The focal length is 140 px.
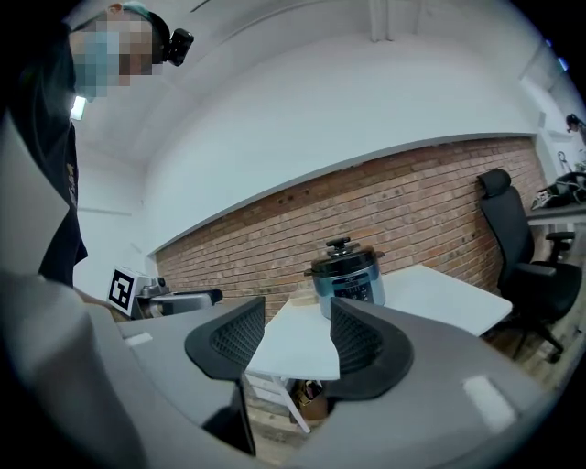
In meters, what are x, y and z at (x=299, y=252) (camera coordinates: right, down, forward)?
(0.037, 0.129, 0.876)

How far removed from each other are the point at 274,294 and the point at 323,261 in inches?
25.29

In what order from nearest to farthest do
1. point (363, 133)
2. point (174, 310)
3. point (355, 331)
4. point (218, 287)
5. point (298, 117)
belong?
point (355, 331) → point (174, 310) → point (363, 133) → point (298, 117) → point (218, 287)

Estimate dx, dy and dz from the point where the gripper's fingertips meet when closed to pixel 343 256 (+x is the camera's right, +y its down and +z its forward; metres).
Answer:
(0.163, 0.022, 0.309)

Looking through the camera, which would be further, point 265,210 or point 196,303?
point 265,210

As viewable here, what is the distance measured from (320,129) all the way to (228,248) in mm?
1089

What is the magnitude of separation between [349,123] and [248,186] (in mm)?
740

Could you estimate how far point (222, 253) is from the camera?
3.572 ft

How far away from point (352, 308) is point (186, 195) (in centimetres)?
152.9

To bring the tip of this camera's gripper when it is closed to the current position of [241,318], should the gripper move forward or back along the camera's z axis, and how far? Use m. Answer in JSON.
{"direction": "back", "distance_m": 0.029}

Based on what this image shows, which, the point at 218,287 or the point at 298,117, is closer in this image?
the point at 298,117

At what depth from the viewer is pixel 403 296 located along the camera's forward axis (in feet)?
1.40

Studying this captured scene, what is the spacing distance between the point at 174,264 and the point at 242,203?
4.466 ft

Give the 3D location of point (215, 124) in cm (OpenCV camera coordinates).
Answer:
(-75.9, -104.7, 103.2)

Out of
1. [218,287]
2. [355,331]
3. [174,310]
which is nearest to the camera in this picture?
[355,331]

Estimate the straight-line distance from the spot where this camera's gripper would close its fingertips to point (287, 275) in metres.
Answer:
0.82

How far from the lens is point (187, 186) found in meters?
1.10

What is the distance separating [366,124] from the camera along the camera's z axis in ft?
2.07

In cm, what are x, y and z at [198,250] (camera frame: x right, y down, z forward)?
(-94.8, 18.2, 120.6)

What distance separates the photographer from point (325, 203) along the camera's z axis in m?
0.84

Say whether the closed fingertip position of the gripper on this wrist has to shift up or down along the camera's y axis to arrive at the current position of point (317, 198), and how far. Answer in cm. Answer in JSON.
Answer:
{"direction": "up", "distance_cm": 26.7}

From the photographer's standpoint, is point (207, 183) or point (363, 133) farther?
point (207, 183)

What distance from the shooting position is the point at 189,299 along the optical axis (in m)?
0.16

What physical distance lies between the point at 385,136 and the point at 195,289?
2.03 metres

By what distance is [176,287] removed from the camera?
1.37m

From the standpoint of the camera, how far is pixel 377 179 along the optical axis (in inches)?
28.99

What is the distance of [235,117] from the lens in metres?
0.95
